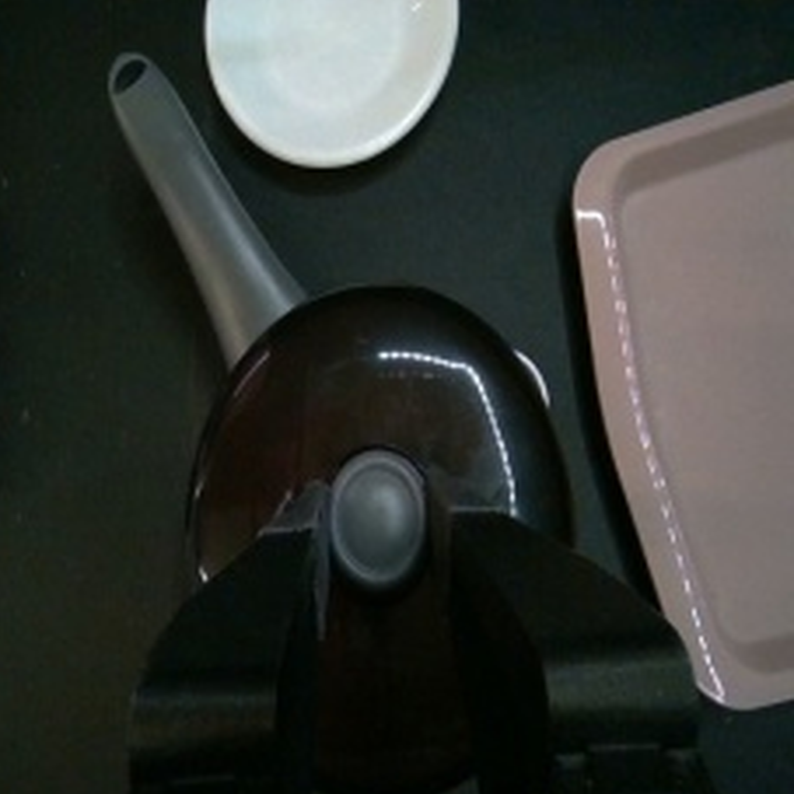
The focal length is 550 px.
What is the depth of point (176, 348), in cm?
22.0
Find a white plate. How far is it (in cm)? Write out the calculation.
Pixel: (313, 82)
Endpoints: (215, 82), (442, 82)
Size in the image = 442 - 215 = 227 px
Physical size ≈ 9.4 cm
Distance from the camera = focal length × physical size / size in the image = 550 × 9.4 / 227 = 22.8 cm
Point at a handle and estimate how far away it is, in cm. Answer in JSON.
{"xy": [246, 292], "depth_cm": 18.5}
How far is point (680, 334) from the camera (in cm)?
20.3
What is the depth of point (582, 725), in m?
0.071
